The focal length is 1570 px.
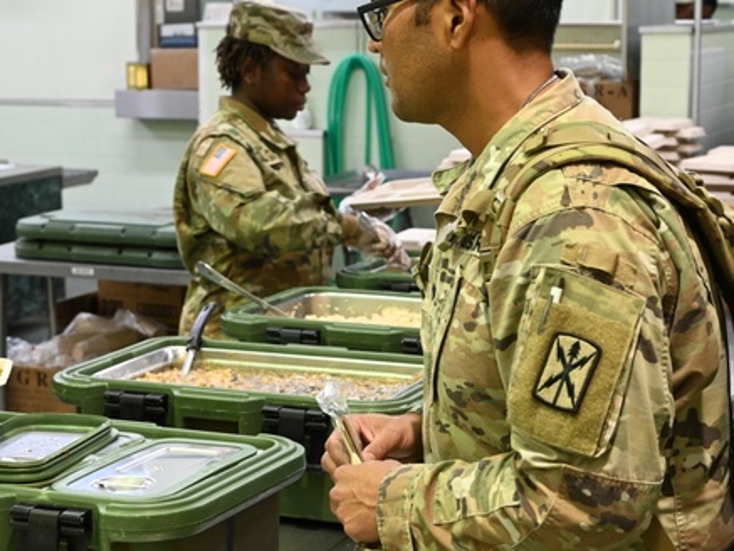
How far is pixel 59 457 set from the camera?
211 centimetres

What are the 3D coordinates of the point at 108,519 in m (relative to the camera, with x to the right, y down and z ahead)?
(-0.32, 0.30, 1.91)

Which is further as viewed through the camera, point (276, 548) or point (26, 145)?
point (26, 145)

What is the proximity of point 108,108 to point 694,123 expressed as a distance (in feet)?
17.1

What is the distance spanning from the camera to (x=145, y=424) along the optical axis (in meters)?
2.46

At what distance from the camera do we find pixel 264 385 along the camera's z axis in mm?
2862

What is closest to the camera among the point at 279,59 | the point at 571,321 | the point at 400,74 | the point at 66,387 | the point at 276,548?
the point at 571,321

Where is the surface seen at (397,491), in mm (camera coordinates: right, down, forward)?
(30, 216, 1563)

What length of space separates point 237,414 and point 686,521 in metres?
1.11

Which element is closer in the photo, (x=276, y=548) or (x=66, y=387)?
(x=276, y=548)

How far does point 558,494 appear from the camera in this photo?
4.73 feet

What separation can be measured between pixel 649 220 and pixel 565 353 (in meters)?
0.17

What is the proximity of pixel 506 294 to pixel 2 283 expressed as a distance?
519cm

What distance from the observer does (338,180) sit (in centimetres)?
629

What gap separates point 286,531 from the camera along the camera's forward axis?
8.43 ft

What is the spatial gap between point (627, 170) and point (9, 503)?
36.3 inches

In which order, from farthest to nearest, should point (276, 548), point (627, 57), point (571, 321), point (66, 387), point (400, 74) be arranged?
point (627, 57), point (66, 387), point (276, 548), point (400, 74), point (571, 321)

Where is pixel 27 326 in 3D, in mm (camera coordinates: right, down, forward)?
(-1796, 271, 8240)

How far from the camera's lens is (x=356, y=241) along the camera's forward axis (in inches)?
170

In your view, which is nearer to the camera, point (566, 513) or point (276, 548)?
point (566, 513)

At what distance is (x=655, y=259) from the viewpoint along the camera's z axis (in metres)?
1.48

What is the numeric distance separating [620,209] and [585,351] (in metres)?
0.15

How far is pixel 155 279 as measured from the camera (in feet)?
19.0
